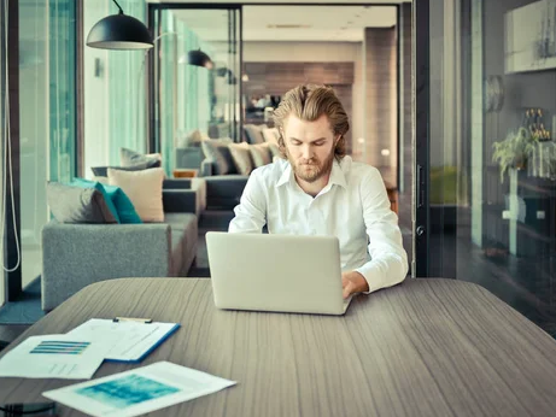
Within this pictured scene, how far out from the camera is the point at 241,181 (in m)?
9.47

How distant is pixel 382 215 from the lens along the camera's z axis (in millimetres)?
2771

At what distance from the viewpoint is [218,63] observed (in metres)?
10.5

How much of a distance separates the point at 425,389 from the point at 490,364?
21 centimetres

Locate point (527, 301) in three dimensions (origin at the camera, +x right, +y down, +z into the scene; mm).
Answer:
(1232, 461, 4066)

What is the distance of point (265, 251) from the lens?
2.04 metres

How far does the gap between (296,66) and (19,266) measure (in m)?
13.2

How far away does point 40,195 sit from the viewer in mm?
5809

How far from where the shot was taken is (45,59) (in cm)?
583

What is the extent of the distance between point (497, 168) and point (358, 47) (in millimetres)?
13932

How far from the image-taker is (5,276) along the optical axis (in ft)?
17.3

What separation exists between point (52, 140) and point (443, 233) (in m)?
3.15

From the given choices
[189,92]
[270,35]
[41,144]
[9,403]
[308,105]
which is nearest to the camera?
[9,403]

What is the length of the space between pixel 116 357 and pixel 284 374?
360 millimetres

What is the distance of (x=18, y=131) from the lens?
529 cm

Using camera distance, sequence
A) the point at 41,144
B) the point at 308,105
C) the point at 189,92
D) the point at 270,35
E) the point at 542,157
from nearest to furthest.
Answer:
the point at 308,105
the point at 542,157
the point at 41,144
the point at 189,92
the point at 270,35

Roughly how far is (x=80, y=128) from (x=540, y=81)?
4.11m

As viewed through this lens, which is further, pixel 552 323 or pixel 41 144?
pixel 41 144

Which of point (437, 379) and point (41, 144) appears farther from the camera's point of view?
point (41, 144)

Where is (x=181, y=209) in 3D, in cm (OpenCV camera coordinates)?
(-87, 1, 749)

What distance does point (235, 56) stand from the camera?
34.3 feet

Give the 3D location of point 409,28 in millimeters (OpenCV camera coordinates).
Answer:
(1769, -2427, 11112)

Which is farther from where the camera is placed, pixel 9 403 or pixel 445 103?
pixel 445 103
